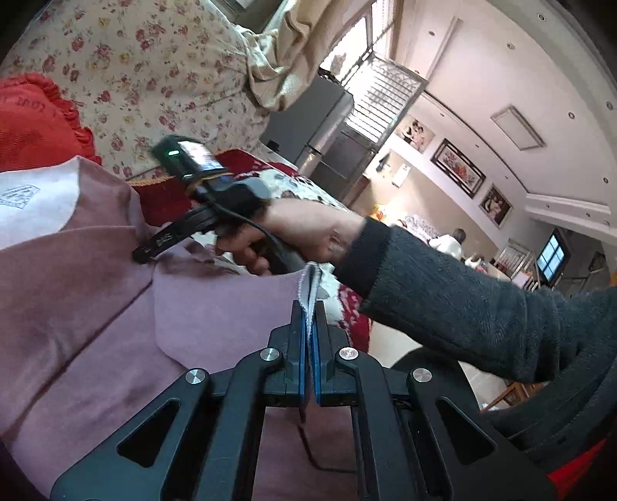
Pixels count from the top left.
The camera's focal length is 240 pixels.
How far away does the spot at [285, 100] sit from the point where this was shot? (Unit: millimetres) 726 millimetres.
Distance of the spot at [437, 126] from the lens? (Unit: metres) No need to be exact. 3.96 metres.
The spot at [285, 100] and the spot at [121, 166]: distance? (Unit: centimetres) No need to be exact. 63 centimetres.
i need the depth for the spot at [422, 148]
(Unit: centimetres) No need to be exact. 430 centimetres.
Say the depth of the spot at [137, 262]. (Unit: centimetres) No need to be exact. 24 centimetres.
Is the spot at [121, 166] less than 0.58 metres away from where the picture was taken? Yes.
